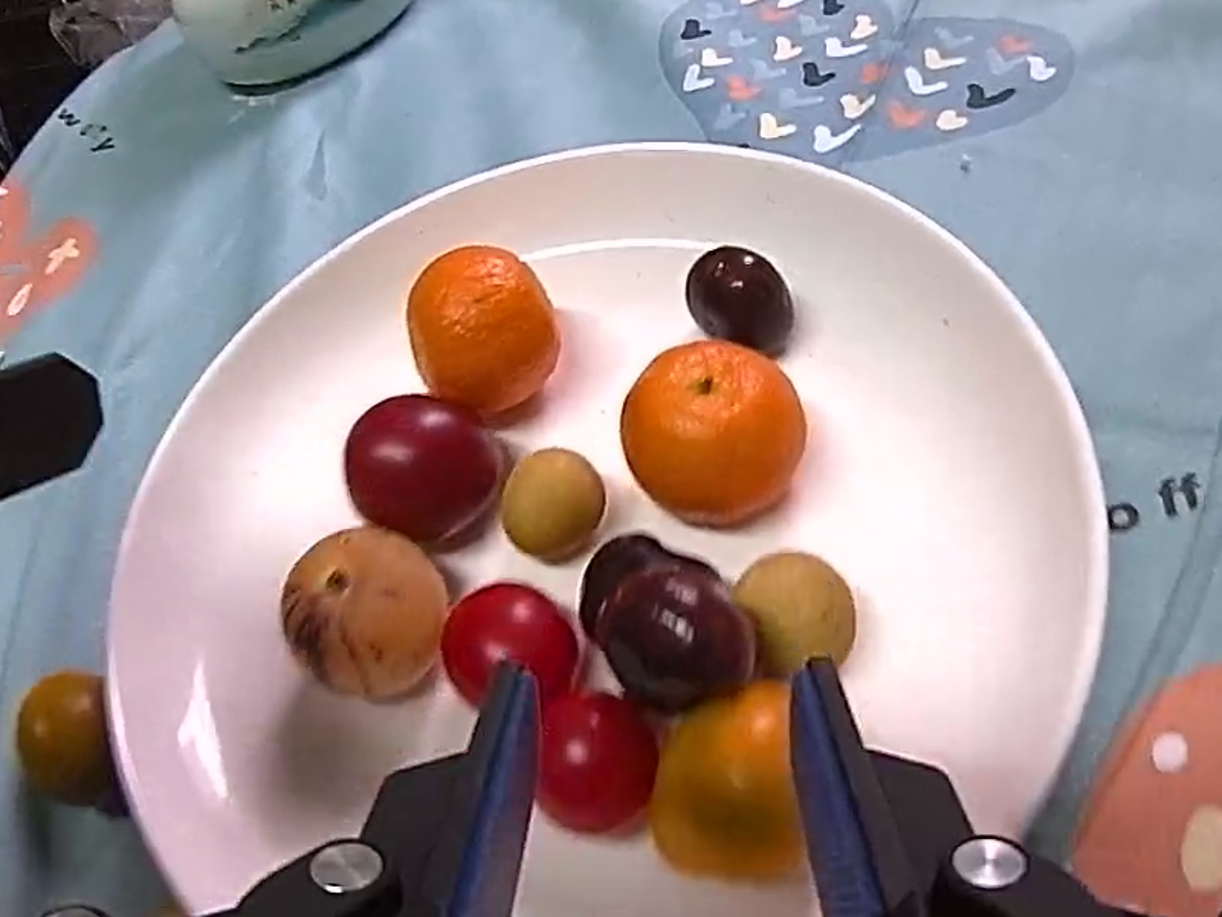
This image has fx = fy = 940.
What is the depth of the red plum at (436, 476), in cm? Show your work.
Actual size ≈ 4.1 cm
Opposite edges: (349, 437), (495, 502)
Size in pixels = √((495 − 349)² + (502 − 437)²) = 160 px
Distance from the camera = focal length × actual size / size in pixels = 940 × 4.1 / 160 = 24.1 cm
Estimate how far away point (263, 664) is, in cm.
23.7
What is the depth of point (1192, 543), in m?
0.214
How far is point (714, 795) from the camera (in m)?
0.169
